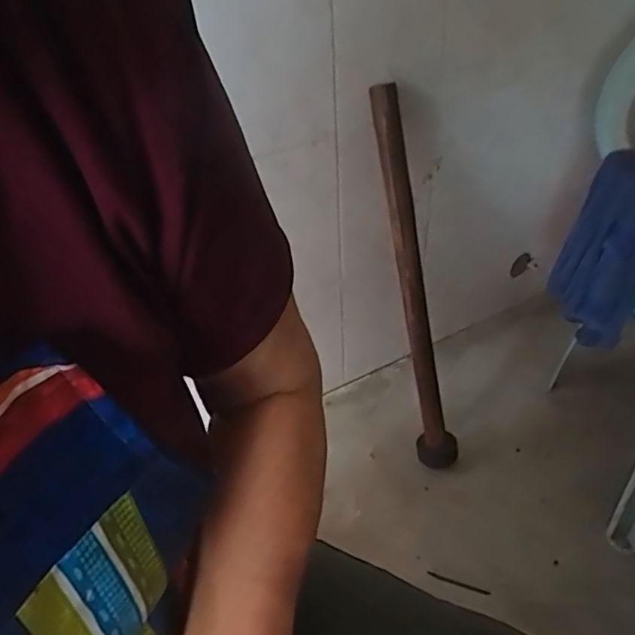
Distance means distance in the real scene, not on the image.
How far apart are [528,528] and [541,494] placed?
126 millimetres

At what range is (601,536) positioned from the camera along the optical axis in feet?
3.254

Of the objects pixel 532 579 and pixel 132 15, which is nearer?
pixel 132 15

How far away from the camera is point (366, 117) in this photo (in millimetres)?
901

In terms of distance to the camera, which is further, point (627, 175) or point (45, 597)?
point (627, 175)

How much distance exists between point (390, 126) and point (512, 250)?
64.8cm

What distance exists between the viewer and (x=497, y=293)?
5.006 ft

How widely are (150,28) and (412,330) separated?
90.2 centimetres

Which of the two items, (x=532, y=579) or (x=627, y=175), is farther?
(x=532, y=579)

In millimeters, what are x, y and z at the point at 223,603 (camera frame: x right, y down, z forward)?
(-46, 139, 268)

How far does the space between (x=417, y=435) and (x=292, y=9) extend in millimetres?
784

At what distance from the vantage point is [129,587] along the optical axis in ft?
0.722

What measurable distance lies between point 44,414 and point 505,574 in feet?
3.294

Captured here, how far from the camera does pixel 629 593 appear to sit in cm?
89.7

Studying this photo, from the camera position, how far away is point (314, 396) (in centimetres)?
35.5

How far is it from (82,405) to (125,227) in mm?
62

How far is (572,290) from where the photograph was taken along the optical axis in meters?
0.835

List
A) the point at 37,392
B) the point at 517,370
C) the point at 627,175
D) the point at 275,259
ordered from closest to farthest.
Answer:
the point at 37,392
the point at 275,259
the point at 627,175
the point at 517,370

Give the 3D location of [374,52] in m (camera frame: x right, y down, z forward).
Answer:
(0.099, -0.460, 0.957)

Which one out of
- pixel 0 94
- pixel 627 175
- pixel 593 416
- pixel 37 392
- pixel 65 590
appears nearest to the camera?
pixel 0 94

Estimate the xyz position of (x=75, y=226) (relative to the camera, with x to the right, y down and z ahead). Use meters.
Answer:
(-0.076, -0.029, 0.174)

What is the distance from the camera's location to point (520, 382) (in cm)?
127.4

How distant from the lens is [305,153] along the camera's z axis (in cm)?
88.5
